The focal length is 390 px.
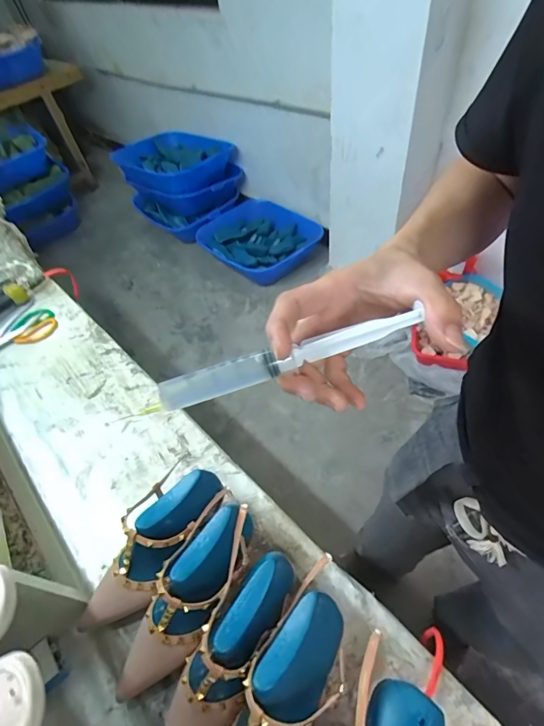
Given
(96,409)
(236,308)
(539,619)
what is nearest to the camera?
(539,619)

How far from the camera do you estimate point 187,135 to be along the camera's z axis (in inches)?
85.64

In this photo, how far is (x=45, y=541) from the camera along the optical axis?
0.609 metres

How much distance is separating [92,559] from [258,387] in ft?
3.241

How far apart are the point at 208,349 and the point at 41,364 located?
81.5 cm

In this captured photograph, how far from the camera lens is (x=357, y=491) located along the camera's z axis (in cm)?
126.4

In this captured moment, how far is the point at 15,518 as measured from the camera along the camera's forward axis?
632 mm

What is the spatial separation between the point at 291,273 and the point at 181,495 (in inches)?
58.09

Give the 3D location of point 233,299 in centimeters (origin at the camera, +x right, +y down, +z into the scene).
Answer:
(-18.1, -29.6, 182.8)

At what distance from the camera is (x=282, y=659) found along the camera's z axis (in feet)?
1.314

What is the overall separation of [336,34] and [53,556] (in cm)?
151.5

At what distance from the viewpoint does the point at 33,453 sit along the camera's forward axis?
2.384ft

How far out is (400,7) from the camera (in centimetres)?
102.1

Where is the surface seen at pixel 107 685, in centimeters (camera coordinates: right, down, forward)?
(-21.1, 41.3, 50.0)

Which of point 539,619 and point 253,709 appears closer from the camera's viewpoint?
point 253,709

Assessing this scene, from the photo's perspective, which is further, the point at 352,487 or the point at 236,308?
the point at 236,308

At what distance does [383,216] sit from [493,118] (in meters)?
1.125

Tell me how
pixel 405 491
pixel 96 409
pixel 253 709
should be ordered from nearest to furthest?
1. pixel 253 709
2. pixel 405 491
3. pixel 96 409

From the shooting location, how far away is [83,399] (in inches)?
31.10

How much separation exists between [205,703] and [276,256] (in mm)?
1656

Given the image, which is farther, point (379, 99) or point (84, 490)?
point (379, 99)

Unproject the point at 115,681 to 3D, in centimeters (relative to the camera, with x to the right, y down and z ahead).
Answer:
(-20.2, 41.1, 50.4)

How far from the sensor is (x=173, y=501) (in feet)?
1.703
